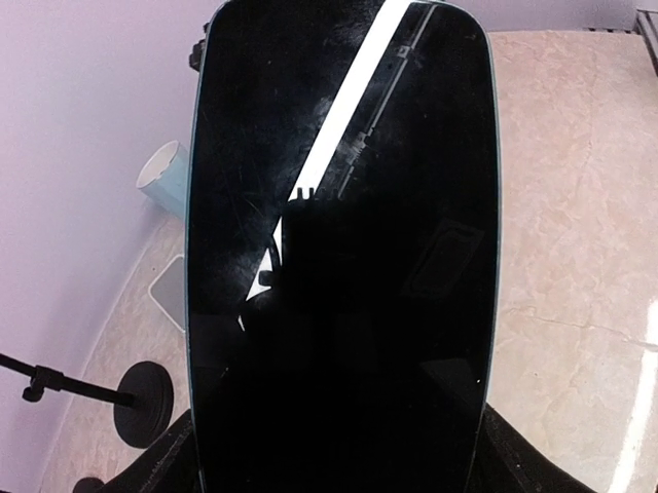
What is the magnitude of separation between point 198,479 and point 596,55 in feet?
1.780

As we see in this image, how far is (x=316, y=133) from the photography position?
0.076 meters

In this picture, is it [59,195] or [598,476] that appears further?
[59,195]

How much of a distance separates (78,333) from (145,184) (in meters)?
0.298

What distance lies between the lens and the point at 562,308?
0.230 meters

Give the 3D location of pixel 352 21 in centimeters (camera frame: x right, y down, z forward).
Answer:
(0.5, -5.4, 7.5)

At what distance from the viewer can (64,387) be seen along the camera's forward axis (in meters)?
0.289

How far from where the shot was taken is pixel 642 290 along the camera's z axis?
0.201 meters

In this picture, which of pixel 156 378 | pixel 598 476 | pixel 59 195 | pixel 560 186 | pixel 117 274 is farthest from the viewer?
pixel 117 274

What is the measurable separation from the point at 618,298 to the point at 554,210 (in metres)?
0.096

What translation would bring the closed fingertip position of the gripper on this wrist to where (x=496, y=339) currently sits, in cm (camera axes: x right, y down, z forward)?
(12.2, 1.8, 15.2)

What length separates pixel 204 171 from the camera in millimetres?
76

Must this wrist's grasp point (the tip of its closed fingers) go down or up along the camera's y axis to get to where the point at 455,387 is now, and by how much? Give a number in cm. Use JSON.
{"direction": "up", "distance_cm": 1.8}

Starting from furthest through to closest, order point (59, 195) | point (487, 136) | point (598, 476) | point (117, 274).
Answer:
point (117, 274)
point (59, 195)
point (598, 476)
point (487, 136)

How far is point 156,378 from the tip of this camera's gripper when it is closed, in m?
0.361

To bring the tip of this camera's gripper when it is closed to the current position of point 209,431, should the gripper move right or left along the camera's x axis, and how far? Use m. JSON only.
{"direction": "left", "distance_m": 0.031}

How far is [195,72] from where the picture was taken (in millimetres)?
613

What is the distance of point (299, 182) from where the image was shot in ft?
0.250

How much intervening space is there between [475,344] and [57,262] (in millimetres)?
609

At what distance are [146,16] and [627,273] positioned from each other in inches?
30.25

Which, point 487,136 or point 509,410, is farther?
point 509,410

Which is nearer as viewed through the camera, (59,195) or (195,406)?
(195,406)

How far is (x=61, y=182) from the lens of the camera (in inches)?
17.94

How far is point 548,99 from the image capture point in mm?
333

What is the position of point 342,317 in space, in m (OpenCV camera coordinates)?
(0.003, 0.015, 0.077)

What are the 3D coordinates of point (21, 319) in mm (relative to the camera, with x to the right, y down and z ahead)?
(-487, 115, 419)

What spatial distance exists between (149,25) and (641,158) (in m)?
0.746
